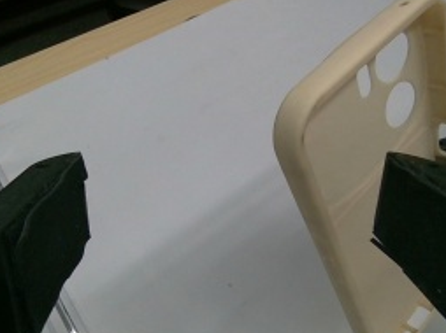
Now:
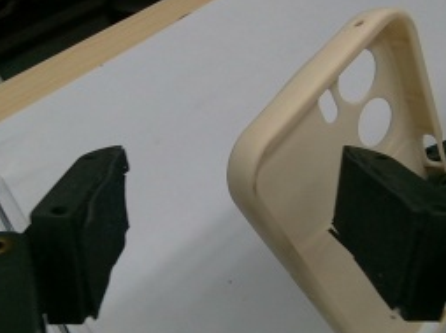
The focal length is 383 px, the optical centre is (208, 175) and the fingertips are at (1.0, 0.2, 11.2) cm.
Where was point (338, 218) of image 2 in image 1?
[380, 226]
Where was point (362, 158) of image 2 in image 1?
[412, 165]
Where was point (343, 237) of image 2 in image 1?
[388, 248]
